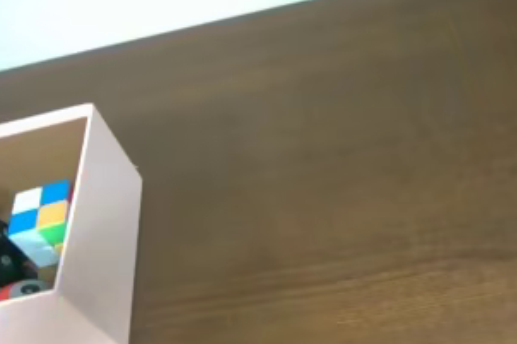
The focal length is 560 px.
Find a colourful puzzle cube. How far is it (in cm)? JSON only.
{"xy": [41, 204], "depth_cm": 47.6}
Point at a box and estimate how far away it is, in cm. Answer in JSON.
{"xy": [57, 327], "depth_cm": 38.2}
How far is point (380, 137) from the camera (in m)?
0.53
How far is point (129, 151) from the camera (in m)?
0.58
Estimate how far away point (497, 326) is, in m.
0.40
